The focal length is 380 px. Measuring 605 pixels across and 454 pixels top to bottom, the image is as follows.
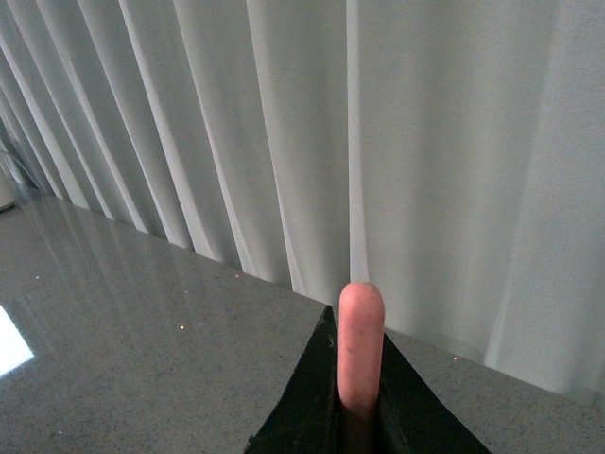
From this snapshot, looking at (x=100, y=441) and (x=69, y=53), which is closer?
(x=100, y=441)

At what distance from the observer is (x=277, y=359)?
53.8 cm

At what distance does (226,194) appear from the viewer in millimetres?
635

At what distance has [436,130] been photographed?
40.4 centimetres

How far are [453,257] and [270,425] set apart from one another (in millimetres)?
471

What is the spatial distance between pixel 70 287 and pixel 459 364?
773 mm

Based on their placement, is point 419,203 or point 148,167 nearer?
point 419,203

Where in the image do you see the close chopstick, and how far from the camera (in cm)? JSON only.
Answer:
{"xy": [359, 346], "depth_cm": 6.9}

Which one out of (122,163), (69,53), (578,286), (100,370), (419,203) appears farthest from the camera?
(122,163)

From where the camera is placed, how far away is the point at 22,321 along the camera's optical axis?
2.354ft

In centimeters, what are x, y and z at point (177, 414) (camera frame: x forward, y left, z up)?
(47.9, 16.1, -23.5)

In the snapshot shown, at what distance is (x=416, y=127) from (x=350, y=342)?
1.217 ft

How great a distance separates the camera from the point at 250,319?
2.044 feet

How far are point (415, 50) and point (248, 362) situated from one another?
1.465ft

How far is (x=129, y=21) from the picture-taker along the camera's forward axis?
0.570 meters

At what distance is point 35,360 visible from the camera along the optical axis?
2.001 ft

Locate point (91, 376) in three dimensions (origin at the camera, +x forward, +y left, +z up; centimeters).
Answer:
(56.0, 31.8, -21.8)

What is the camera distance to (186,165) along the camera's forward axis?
2.252ft
